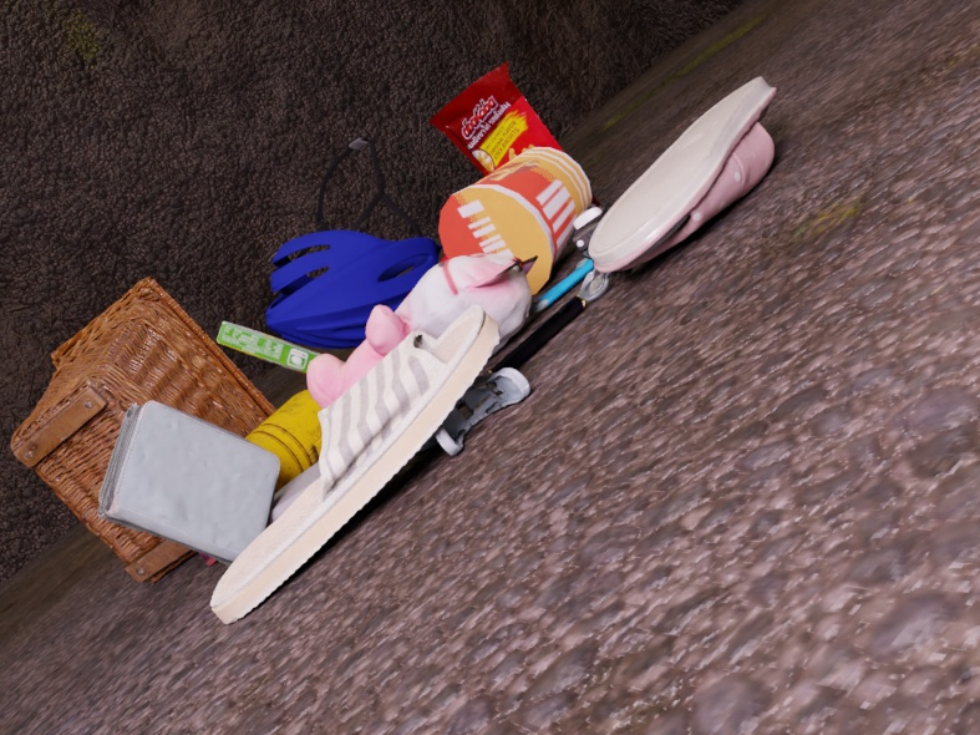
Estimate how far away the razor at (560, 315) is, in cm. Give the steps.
Opposite edges: (494, 371), (606, 273)
True size parallel to the image plane ≈ 11.3 cm
Size in the image = √((606 - 494)² + (371 - 273)²) = 149 px
Focal length ≈ 1140 px
Distance from the camera = focal length × true size / size in the image = 1140 × 11.3 / 149 = 86.5 cm
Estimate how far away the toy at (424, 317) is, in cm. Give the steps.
Opposite edges: (306, 370), (528, 286)
True size parallel to the image plane ≈ 20.2 cm
Size in the image = √((528 - 306)² + (370 - 286)²) = 237 px
Distance from the camera = focal length × true size / size in the image = 1140 × 20.2 / 237 = 97.2 cm
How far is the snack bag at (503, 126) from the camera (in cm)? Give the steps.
Opposite edges: (501, 63), (558, 150)
True size parallel to the image plane ≈ 12.1 cm
Size in the image = √((558 - 501)² + (150 - 63)²) = 104 px
Distance from the camera = focal length × true size / size in the image = 1140 × 12.1 / 104 = 132.6 cm
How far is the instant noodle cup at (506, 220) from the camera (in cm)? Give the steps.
Opposite edges: (444, 256), (583, 169)
True size parallel to the image plane ≈ 16.4 cm
Size in the image = √((583 - 444)² + (256 - 169)²) = 164 px
Distance from the camera = focal length × true size / size in the image = 1140 × 16.4 / 164 = 114.0 cm
